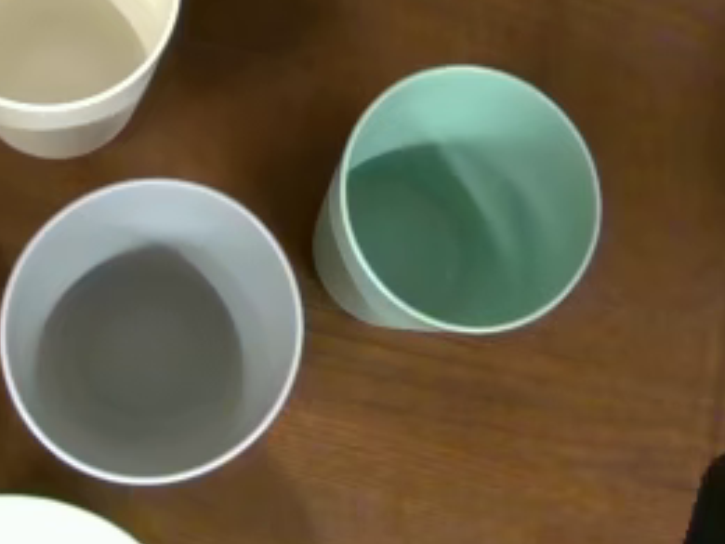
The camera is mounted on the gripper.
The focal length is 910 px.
From the lens, pixel (405, 260) is about thirty-four centimetres away.
The picture puts pixel (394, 414) at a depth of thirty-three centimetres.
Looking at pixel (634, 104) and pixel (486, 143), the one further back is pixel (634, 104).
Pixel (447, 378) sits thirty-four centimetres from the camera.
Pixel (313, 333) sits thirty-three centimetres from the camera.
From where the picture was taken, pixel (358, 193) is about thirty-three centimetres away.
